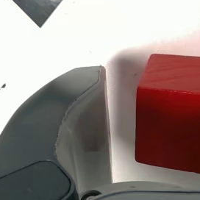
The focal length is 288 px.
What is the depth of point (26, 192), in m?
0.07
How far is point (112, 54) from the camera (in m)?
0.16
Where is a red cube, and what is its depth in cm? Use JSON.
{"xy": [187, 113], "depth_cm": 11.5}
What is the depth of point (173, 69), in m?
0.13
